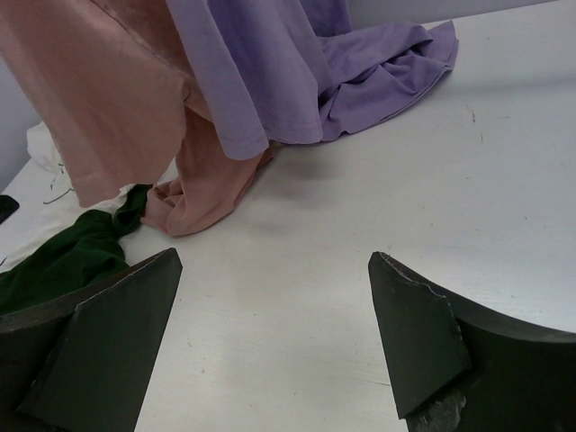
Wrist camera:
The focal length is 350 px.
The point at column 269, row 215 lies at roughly 426 millimetres from the camera.
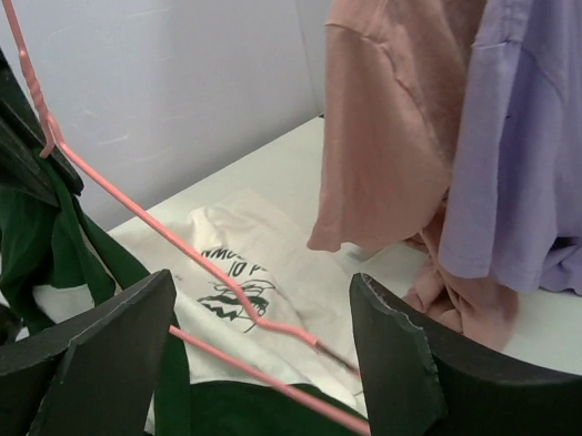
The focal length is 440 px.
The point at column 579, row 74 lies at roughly 355 millimetres from the camera.
